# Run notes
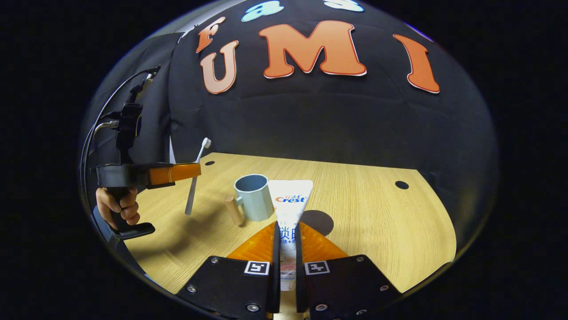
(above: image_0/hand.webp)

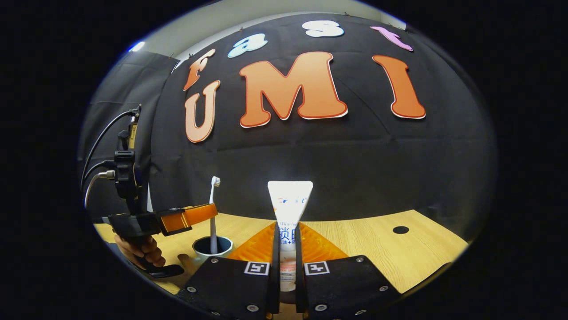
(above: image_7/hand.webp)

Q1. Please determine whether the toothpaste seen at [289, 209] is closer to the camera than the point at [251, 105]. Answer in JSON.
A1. {"result": true}

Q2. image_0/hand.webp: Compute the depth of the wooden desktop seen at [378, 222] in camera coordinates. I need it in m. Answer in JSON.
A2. {"result_m": 0.263}

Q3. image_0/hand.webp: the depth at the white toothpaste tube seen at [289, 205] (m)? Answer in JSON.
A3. {"result_m": 0.140}

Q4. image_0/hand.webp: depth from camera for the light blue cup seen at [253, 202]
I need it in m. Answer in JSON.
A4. {"result_m": 0.297}

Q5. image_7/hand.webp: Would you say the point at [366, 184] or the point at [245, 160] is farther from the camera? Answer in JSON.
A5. {"result": "point at [245, 160]"}

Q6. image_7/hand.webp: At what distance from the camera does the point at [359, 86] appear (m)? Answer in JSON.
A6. {"result_m": 0.359}

